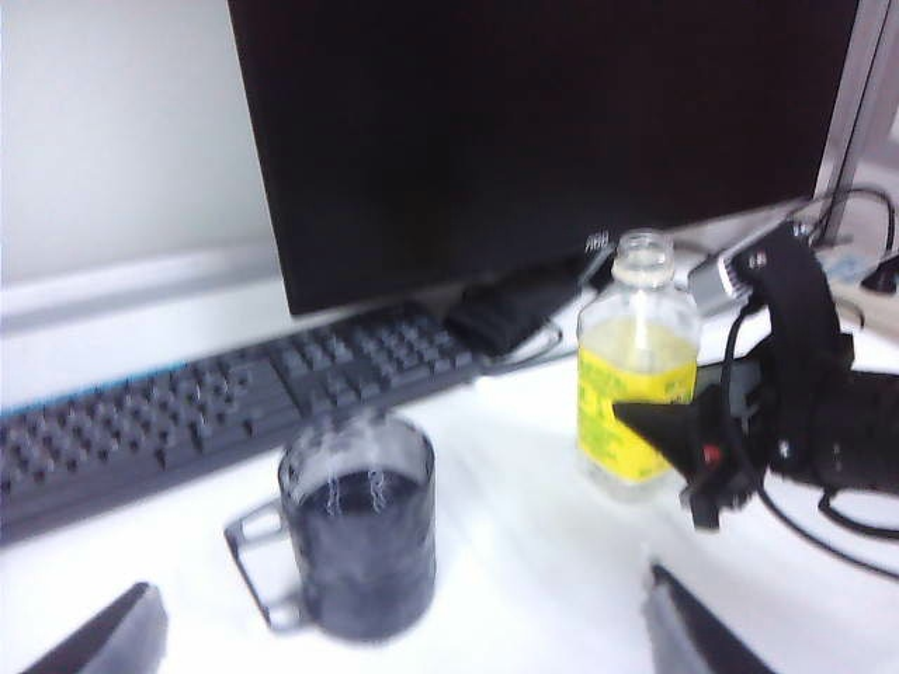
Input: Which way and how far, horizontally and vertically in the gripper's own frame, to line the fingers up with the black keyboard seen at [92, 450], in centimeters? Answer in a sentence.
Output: The sideways and vertical offset from the gripper's axis to the black keyboard seen at [92, 450] is 24.6 cm to the left and 20.0 cm down.
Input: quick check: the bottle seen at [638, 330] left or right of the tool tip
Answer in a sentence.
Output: Relative to the gripper, the bottle seen at [638, 330] is on the right.
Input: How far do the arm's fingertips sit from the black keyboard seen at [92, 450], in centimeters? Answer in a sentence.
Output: Measured from the fingertips, the black keyboard seen at [92, 450] is 42.3 cm away.
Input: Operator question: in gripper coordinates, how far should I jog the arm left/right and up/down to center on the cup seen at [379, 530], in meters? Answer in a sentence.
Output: The sideways and vertical offset from the gripper's axis to the cup seen at [379, 530] is 0.030 m to the left and 0.139 m down.
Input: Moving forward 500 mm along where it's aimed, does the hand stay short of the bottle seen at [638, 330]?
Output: no
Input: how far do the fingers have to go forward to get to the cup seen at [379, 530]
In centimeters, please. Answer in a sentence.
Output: Ignoring sideways offset, the cup seen at [379, 530] is ahead of the fingertips along the gripper's axis by 14.9 cm.
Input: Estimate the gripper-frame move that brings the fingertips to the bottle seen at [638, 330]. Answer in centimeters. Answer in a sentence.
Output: Using the gripper's own axes, the move from the fingertips to the bottle seen at [638, 330] is 10.4 cm to the right, 8.7 cm down and 24.5 cm forward.
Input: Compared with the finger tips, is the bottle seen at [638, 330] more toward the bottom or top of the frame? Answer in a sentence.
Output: The bottle seen at [638, 330] is nearer the top of the frame than the finger tips.
